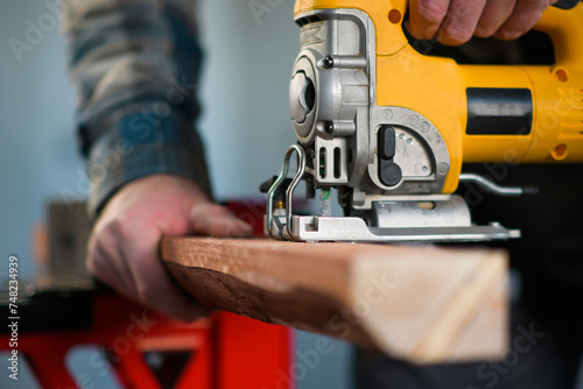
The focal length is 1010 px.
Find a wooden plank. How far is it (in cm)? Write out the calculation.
Position in the image: (357, 291)
Edge pixels: (166, 263), (506, 312)
Span in the image = √((506 - 166)² + (312 - 263)²) = 344 px
Actual span ≈ 15.0 cm
Depth = focal length × actual span / span in the image = 1010 × 15.0 / 344 = 44.0 cm
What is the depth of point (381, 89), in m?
0.619
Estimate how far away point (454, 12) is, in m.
0.624
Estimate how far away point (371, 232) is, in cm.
61.3
